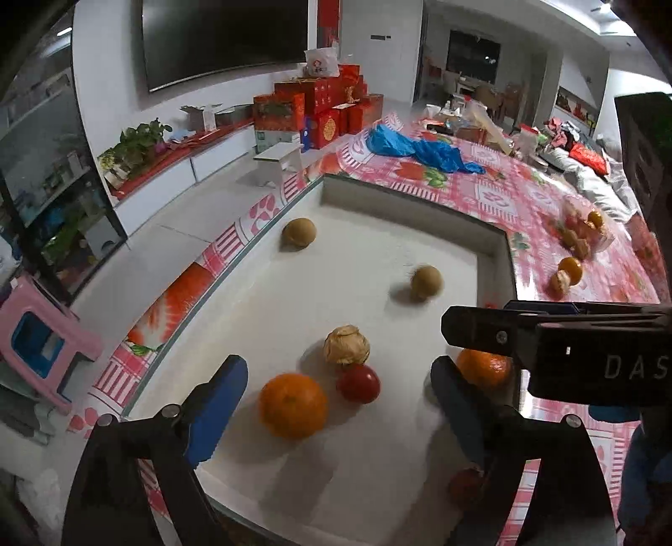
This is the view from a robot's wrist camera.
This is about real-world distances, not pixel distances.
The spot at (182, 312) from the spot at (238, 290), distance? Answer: Estimated: 0.048 m.
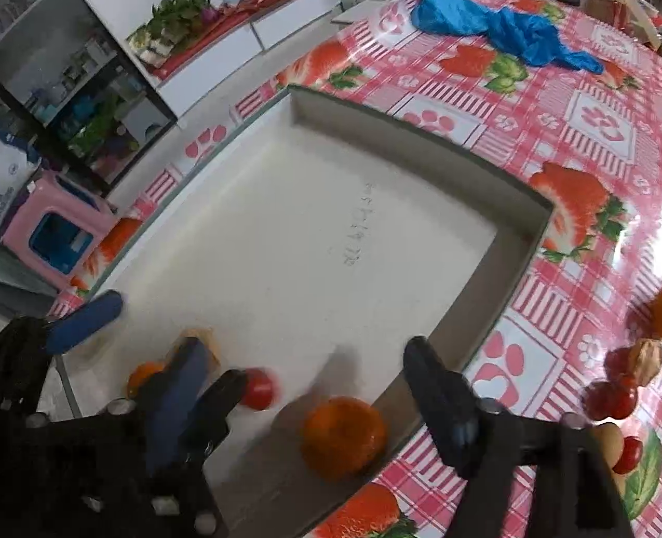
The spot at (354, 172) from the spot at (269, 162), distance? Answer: Estimated: 0.071 m.
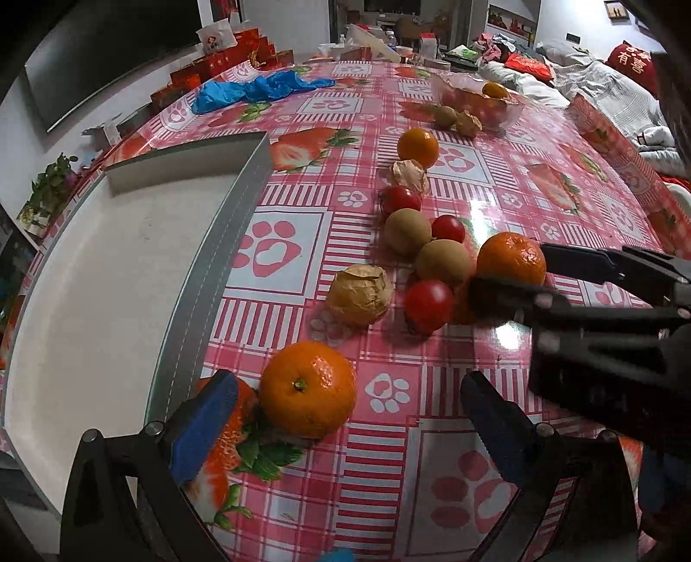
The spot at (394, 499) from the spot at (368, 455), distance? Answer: Estimated: 0.024 m.
